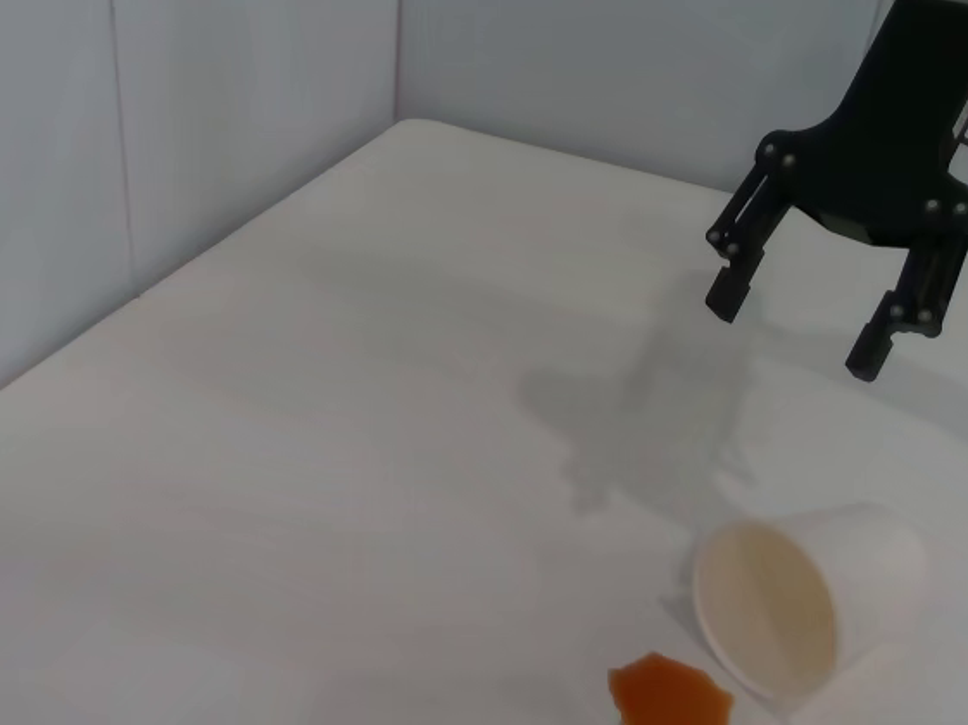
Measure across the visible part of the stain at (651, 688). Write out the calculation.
Real span: about 4.5 cm
Endpoints: (609, 688), (720, 688)
Span in the image = 720 - 609 = 111 px
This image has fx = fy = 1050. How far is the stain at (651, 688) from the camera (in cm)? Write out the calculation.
Depth = focal length * real span / span in the image = 1050 * 4.5 / 111 = 42.6 cm
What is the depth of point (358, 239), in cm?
72.0
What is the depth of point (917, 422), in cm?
62.3
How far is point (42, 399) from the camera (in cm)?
52.1
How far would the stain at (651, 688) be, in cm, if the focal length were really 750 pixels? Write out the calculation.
Depth = focal length * real span / span in the image = 750 * 4.5 / 111 = 30.4 cm
